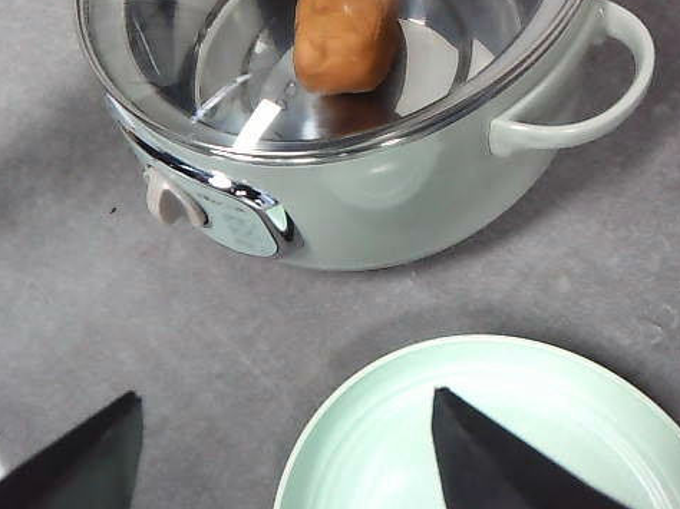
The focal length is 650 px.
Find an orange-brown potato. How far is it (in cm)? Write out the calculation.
Pixel: (347, 29)
Edge pixels: (296, 19), (396, 19)
Size in the image = 396 − 296 = 100 px
Real size ≈ 5.3 cm
Distance = focal length × real size / size in the image = 650 × 5.3 / 100 = 34.5 cm
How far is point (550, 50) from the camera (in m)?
0.255
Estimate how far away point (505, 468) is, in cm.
9.3
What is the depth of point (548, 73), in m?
0.261
